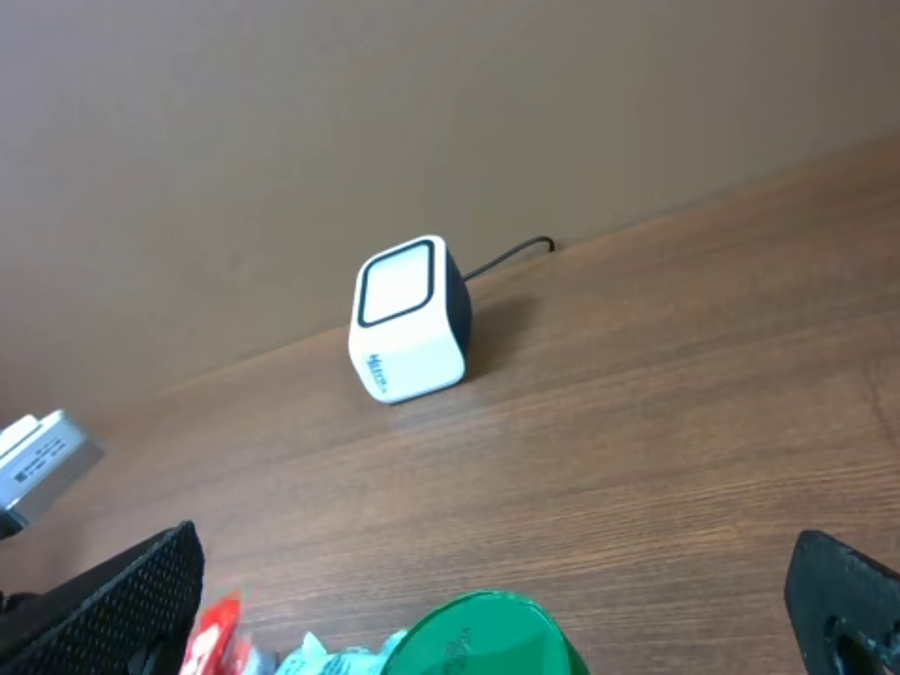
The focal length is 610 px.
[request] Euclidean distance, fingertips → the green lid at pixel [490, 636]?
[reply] 11cm
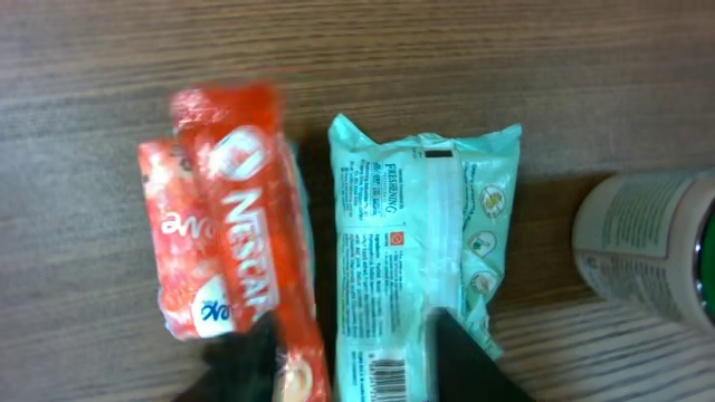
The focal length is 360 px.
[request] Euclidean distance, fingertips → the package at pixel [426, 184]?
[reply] 6cm
